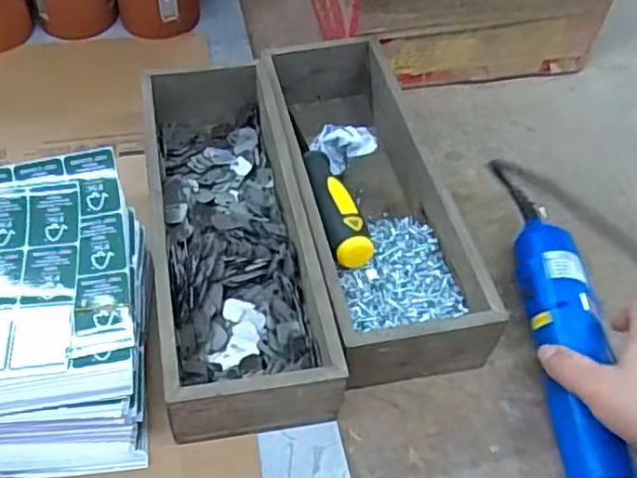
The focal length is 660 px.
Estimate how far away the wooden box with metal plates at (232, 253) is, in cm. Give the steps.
Opposite edges: (208, 68), (263, 431)
Actual size ~ 26.0 cm
Apparent size = sqrt((263 - 208)**2 + (431 - 68)**2) = 367 px
Depth = focal length * actual size / apparent size = 660 * 26.0 / 367 = 46.8 cm
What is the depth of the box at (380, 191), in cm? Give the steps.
Opposite edges: (344, 40), (433, 375)
Actual size ~ 25.8 cm
Apparent size = sqrt((433 - 344)**2 + (375 - 40)**2) = 347 px
Depth = focal length * actual size / apparent size = 660 * 25.8 / 347 = 49.1 cm
